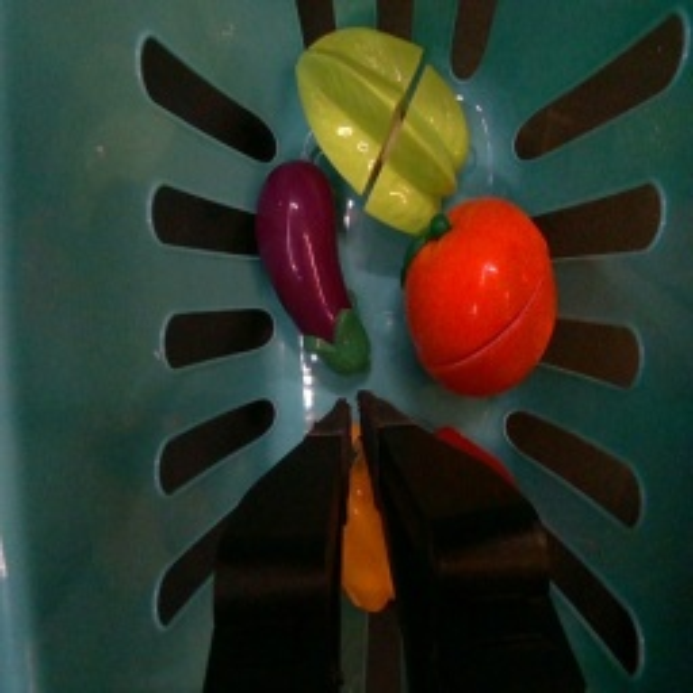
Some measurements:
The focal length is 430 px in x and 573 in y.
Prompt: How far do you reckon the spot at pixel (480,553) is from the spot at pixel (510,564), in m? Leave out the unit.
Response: 0.005

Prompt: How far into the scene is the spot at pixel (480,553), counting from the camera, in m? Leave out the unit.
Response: 0.071

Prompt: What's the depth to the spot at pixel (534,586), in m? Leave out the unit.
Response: 0.071

